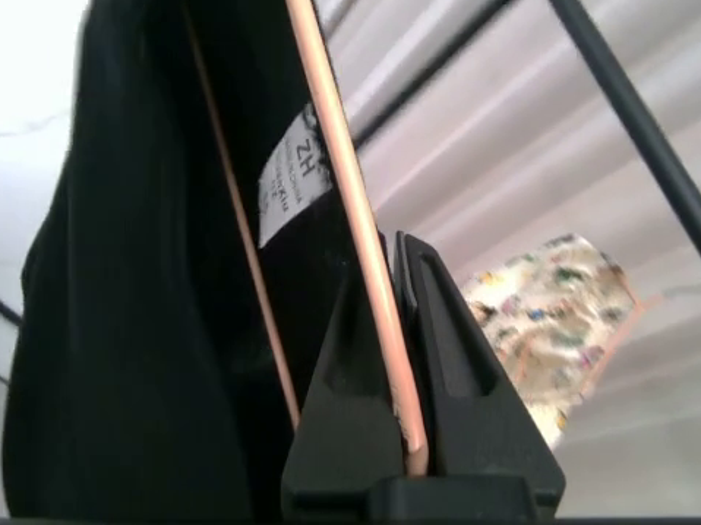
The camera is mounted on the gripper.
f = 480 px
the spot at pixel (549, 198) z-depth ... 1.061 m
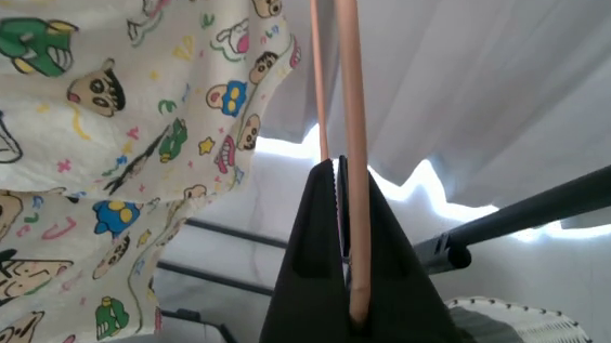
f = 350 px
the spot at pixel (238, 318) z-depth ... 1.029 m
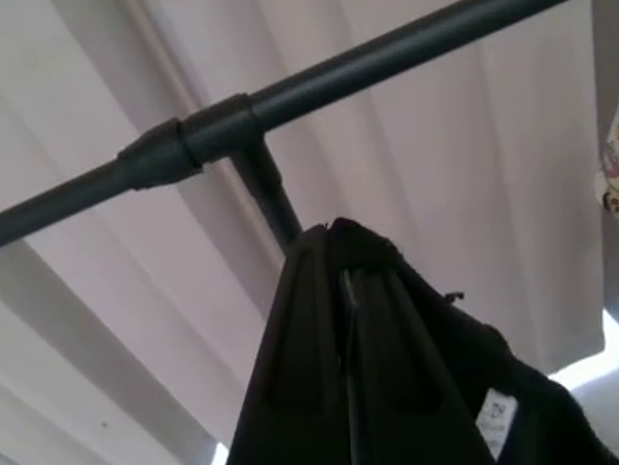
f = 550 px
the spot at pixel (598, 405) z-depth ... 1.228 m
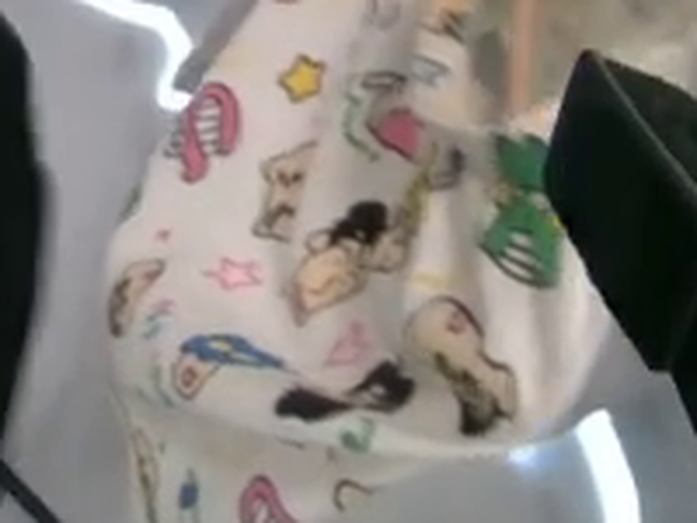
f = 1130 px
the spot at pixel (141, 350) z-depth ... 0.531 m
